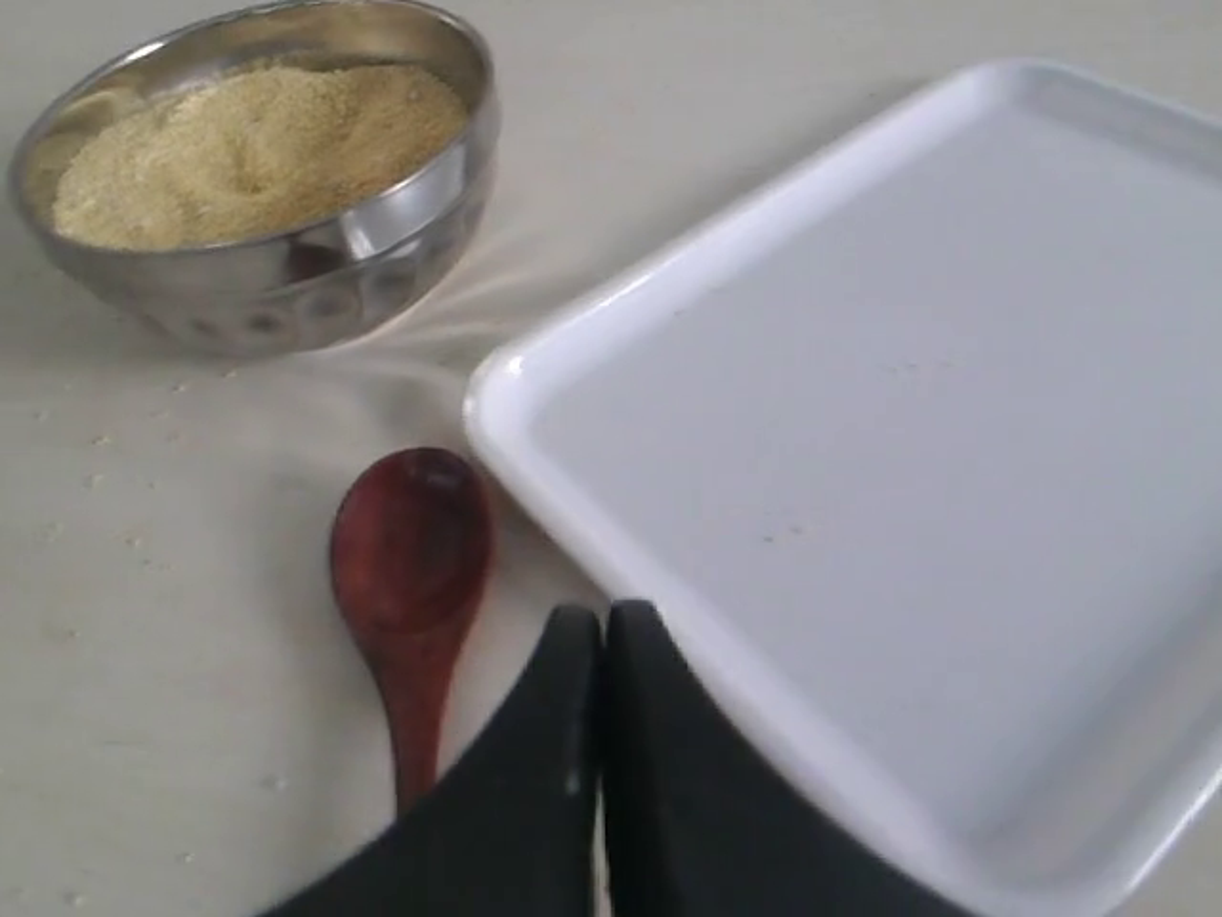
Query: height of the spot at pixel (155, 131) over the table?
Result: Its height is 0.050 m.
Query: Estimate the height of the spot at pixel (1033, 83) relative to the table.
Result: It's 0.000 m up.
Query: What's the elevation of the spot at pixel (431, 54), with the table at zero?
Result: It's 0.053 m up.
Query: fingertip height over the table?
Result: The tips are 0.086 m up.
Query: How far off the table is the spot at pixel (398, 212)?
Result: Its height is 0.058 m.
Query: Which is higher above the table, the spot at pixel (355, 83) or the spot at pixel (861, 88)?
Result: The spot at pixel (355, 83) is higher.
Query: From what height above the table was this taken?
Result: The camera is at 0.196 m.
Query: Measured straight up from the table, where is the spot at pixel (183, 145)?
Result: It's 0.047 m up.
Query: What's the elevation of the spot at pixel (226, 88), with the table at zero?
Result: It's 0.048 m up.
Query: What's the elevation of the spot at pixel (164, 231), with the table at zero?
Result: It's 0.046 m up.
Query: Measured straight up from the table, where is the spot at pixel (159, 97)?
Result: Its height is 0.051 m.
